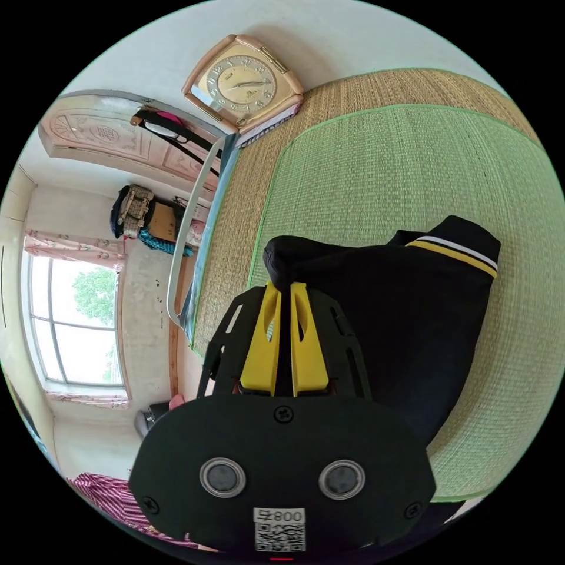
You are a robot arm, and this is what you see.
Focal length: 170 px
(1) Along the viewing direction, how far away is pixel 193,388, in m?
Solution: 2.284
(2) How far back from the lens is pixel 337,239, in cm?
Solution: 29.6
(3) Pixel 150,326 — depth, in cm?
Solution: 235.7
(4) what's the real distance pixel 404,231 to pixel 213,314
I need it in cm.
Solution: 58.6
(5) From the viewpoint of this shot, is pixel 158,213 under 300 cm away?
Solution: Yes.
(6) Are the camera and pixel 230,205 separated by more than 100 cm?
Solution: No.
